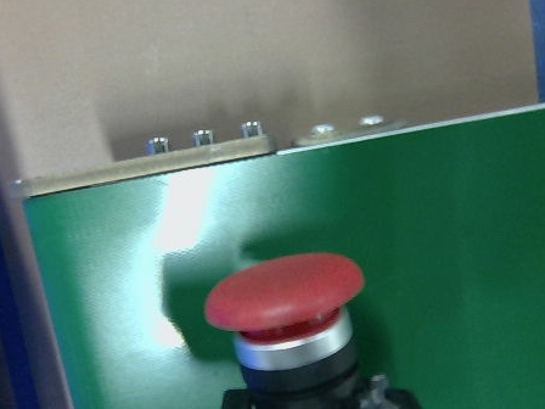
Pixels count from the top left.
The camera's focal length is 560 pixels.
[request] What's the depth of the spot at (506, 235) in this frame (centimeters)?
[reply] 16.8 centimeters
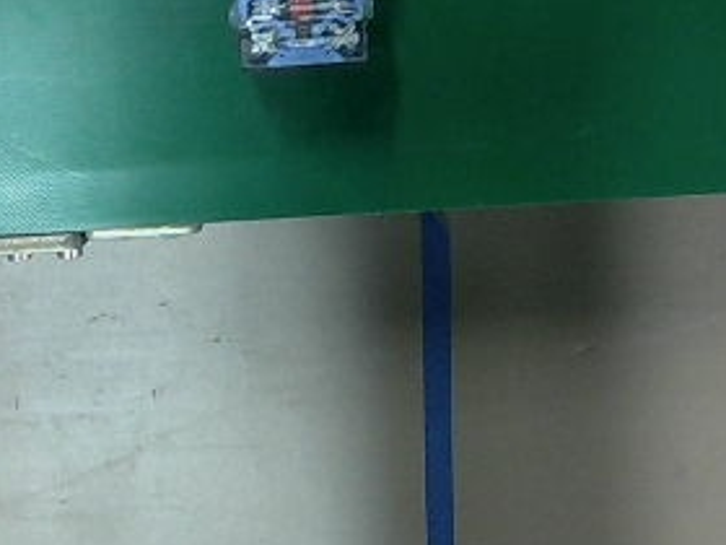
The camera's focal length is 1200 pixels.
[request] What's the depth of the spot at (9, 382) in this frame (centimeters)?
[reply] 42.9 centimeters
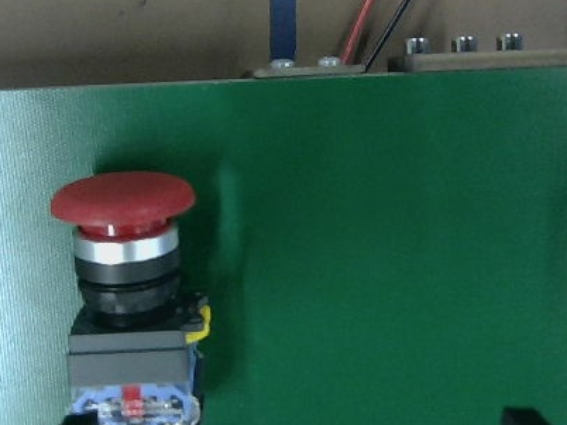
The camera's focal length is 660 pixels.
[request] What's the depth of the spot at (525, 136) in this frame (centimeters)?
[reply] 20.2 centimeters
